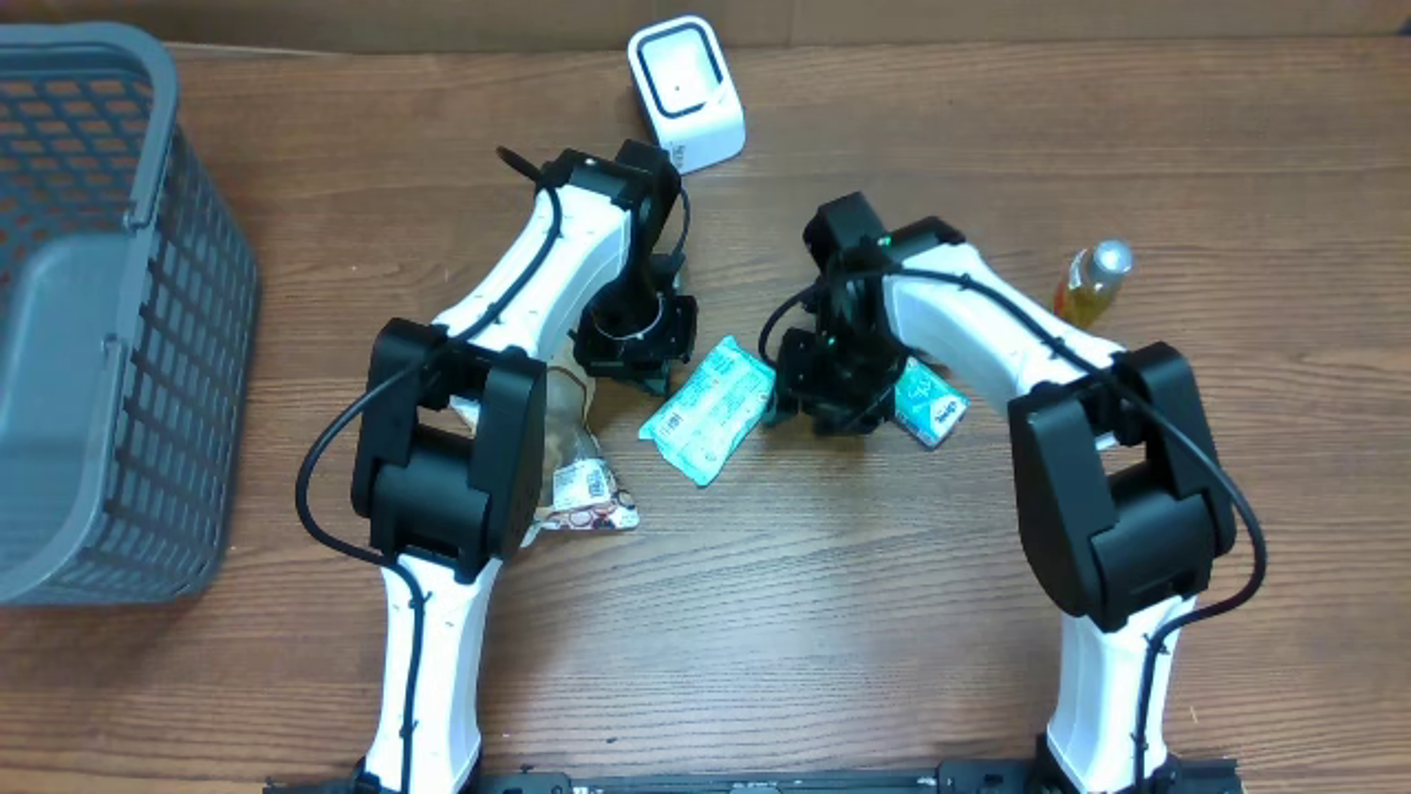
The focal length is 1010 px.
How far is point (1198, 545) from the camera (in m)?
0.52
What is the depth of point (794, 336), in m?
0.85
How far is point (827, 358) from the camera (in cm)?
81.4
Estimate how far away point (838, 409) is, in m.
0.83
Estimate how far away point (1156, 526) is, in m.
0.52
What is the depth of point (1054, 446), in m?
0.50
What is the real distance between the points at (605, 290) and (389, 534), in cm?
27.6
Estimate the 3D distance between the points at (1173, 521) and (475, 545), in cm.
37.1
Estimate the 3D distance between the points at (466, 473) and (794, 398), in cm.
33.5
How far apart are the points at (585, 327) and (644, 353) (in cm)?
6.5
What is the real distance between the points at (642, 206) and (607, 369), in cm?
19.0
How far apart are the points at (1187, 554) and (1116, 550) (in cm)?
4.1
